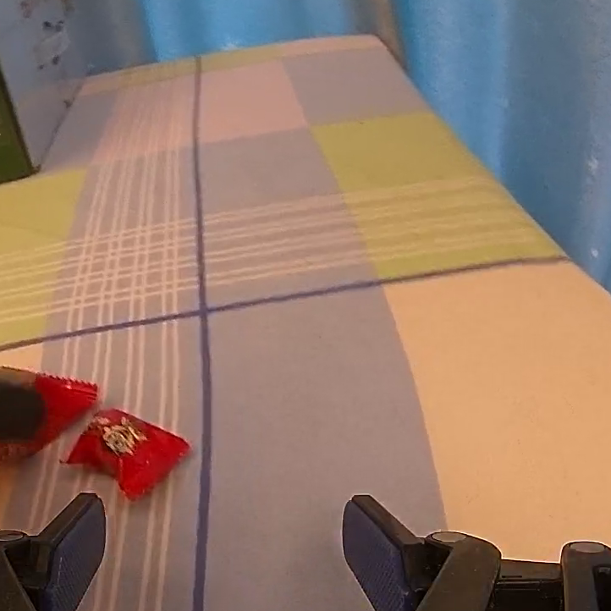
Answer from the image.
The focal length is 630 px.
Question: how wide would u say the smaller red candy @ <118, 444> is
Measure in centimetres.
Answer: 2cm

Question: What is the true length of the smaller red candy @ <118, 444>, not its size in pixels?
A: 3cm
B: 2cm
C: 6cm
D: 12cm
Answer: A

Question: Compute the depth of the smaller red candy @ <118, 444> in camera coordinates.
A: 21cm
B: 75cm
C: 49cm
D: 32cm
Answer: A

